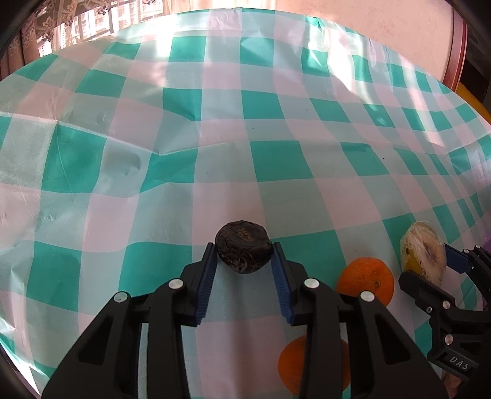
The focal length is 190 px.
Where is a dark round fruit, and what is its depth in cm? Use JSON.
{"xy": [242, 243], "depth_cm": 10.8}
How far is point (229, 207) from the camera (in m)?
0.15
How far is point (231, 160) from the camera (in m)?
0.19
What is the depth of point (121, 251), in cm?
12.4
